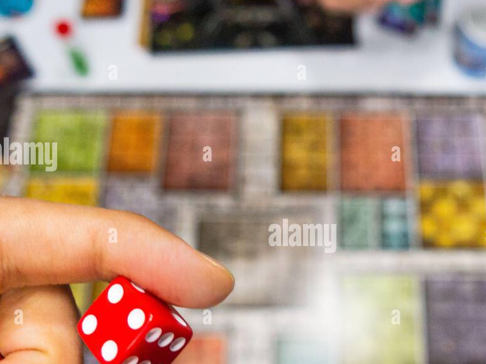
Prompt: please estimate depth for the red six-sided die at (133, 329)
Tell me briefly.
Response: 14.5 centimeters, roughly.

